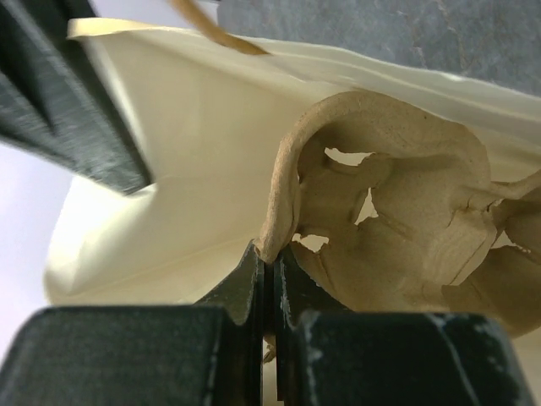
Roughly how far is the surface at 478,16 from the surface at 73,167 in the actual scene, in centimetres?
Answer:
I get 35.5 centimeters.
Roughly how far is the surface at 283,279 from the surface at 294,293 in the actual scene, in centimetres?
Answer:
I get 1.0 centimeters.
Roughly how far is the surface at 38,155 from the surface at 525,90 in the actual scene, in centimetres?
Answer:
I get 34.7 centimeters.
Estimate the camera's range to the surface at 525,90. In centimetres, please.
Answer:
Roughly 27.7 centimeters.
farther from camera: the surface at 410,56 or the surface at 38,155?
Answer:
I think the surface at 410,56.
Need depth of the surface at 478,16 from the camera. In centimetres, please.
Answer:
Close to 30.2 centimeters.
